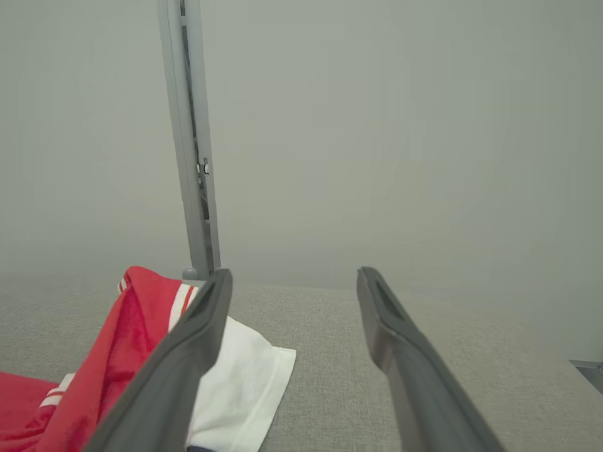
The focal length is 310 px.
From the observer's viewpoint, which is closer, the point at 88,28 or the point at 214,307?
the point at 214,307

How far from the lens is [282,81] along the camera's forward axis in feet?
1.804

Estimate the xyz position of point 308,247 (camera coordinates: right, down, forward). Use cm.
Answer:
(1.4, 4.7, 66.8)

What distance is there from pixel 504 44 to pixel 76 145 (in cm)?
81.1

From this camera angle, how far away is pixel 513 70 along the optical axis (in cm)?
51.1

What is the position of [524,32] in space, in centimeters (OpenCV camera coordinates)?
(35.6, -30.9, 48.9)

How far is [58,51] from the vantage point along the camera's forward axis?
1.788 feet

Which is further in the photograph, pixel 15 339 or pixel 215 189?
pixel 215 189

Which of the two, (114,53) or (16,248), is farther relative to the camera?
(16,248)

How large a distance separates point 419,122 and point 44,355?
0.614 metres

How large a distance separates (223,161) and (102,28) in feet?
1.038

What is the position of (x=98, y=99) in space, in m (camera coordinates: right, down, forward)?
(-0.393, -0.246, 0.576)

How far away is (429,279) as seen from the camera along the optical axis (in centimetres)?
67.4

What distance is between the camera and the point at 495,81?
520 millimetres

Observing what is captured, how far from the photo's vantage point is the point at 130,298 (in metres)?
0.261

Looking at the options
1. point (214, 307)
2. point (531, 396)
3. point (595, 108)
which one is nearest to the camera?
point (214, 307)

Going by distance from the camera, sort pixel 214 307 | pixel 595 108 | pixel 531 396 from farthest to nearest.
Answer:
pixel 595 108 > pixel 531 396 > pixel 214 307

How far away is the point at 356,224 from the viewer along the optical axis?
640 millimetres

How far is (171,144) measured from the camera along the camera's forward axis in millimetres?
604

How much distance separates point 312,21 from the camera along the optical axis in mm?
511

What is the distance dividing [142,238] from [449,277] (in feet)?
2.228

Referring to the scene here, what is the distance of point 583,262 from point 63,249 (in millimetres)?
1143

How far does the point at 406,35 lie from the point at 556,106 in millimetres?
282
